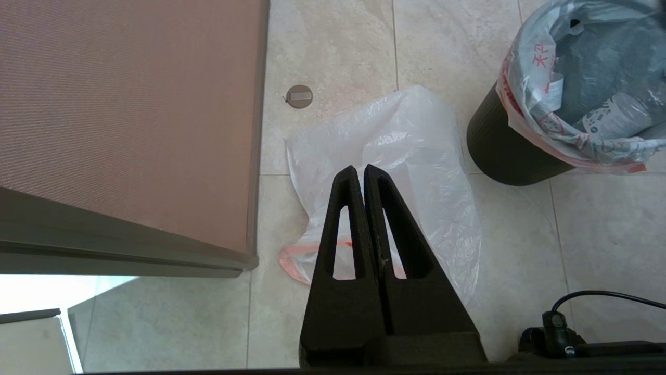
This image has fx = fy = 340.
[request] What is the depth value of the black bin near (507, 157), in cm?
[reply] ~61.1 cm
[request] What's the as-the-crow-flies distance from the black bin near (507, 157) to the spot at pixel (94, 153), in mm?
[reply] ~611 mm
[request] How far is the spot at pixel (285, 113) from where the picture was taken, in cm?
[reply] ~76.7 cm
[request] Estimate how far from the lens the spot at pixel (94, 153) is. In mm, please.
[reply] ~235 mm
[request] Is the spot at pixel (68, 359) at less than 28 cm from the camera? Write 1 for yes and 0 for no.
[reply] 0
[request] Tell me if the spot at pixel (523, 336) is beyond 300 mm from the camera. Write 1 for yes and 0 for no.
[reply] 1
